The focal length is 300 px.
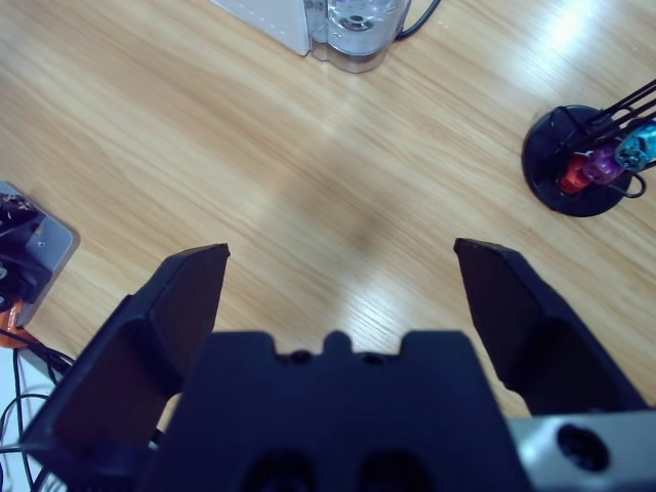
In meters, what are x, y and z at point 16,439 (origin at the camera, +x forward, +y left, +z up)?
(0.285, 0.319, -0.178)

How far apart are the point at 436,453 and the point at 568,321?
0.05 metres

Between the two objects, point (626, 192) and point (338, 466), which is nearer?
point (338, 466)

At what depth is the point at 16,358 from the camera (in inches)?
11.24

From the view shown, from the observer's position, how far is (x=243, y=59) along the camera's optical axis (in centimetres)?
30.3

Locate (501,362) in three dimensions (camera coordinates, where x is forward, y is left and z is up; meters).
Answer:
(0.087, -0.047, -0.029)

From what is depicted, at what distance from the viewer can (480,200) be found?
30.1 cm

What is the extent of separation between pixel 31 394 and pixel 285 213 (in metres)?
0.30

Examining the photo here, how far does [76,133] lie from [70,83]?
0.06 metres

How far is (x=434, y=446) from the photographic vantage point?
40 millimetres

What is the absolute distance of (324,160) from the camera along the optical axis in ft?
0.99

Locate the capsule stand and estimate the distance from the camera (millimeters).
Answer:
[579,159], 263 millimeters

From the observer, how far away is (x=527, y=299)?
0.251ft

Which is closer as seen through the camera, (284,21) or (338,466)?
(338,466)

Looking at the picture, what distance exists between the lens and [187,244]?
298mm

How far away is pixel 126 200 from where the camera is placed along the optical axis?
0.30 metres

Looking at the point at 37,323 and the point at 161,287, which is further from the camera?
the point at 37,323
